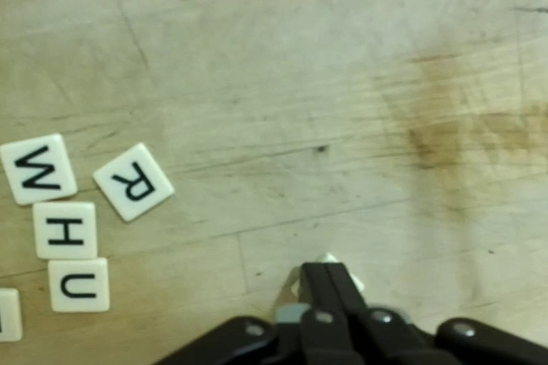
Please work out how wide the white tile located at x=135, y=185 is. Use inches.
0.7 inches

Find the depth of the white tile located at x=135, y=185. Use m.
0.154 metres

